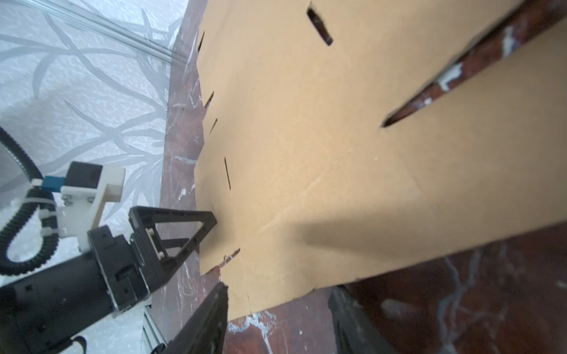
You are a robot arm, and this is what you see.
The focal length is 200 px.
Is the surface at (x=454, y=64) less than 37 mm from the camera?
No
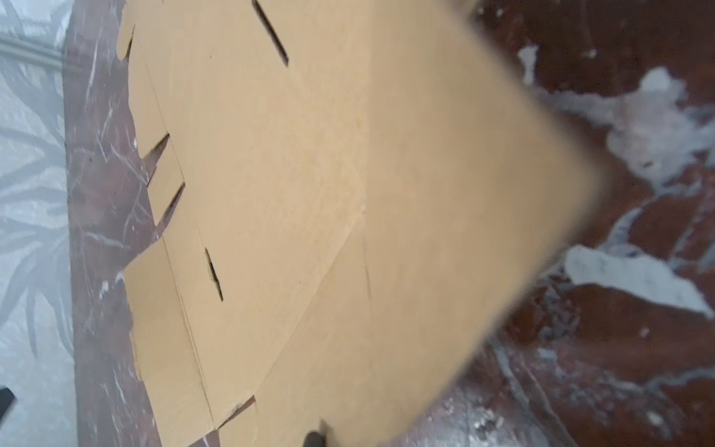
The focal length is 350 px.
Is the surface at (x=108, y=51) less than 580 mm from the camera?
Yes
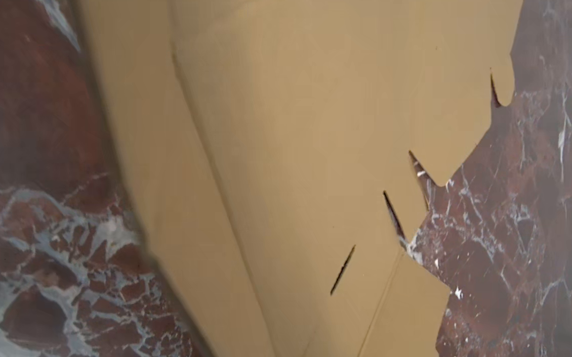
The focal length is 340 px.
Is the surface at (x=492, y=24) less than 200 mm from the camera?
No
